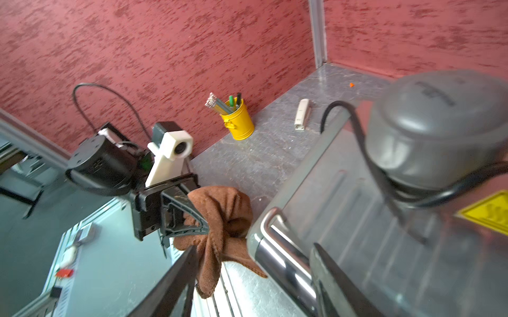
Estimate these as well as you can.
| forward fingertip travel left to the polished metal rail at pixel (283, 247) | 2 cm |
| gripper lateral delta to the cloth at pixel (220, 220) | 4 cm left |
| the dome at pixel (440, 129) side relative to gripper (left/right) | right |
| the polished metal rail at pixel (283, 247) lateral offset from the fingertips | 2 cm right |
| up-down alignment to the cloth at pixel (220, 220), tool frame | 7 cm down |
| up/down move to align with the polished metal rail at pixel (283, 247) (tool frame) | 2 cm down |
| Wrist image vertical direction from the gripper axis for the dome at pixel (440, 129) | up |
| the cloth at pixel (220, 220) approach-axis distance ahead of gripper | 9 cm |
